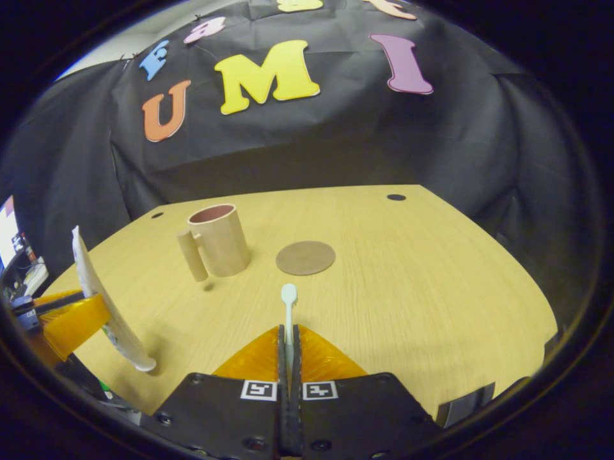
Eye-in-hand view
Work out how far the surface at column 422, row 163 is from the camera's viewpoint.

21.4 in.

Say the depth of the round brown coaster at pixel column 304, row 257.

11.7 in.

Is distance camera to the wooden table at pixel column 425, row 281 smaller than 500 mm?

Yes.

